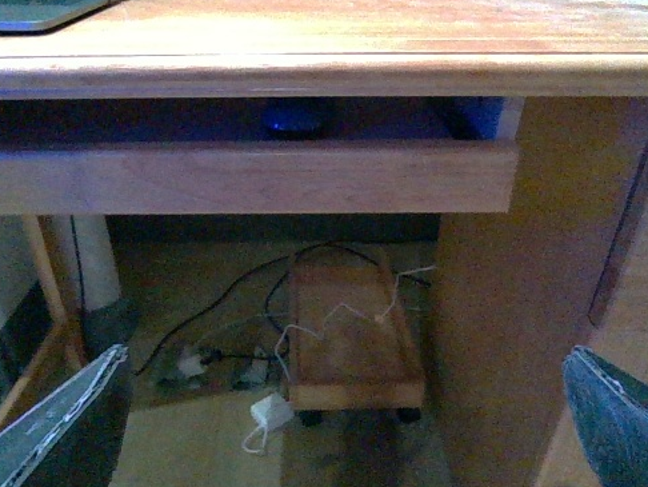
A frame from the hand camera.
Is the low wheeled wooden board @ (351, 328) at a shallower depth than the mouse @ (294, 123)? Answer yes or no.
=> no
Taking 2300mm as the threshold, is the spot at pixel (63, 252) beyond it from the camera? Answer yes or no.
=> no
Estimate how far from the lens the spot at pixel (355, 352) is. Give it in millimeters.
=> 1064mm
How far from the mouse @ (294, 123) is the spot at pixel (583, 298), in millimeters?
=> 309mm
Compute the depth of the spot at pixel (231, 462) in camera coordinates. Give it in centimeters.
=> 97.2cm
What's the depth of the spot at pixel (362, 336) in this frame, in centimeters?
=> 110.3cm
